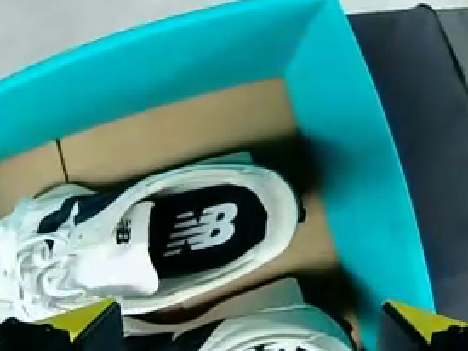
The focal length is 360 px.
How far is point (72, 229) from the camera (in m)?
0.199
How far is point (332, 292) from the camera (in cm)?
30.9
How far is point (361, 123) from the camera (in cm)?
20.0
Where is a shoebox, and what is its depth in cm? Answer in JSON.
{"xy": [262, 79], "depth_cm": 30.8}
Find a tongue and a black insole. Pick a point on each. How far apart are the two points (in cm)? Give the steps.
Tongue: pixel (114, 266), depth: about 19.2 cm
Black insole: pixel (205, 225), depth: about 21.8 cm
Gap across the image: about 5.5 cm
Depth gap = 21.8 - 19.2 = 2.6 cm
Straight-line distance = sqrt(gap across the image^2 + depth gap^2) = sqrt(5.5^2 + 2.6^2) = 6.1 cm
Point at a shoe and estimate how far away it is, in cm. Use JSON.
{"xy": [74, 263], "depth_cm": 19.3}
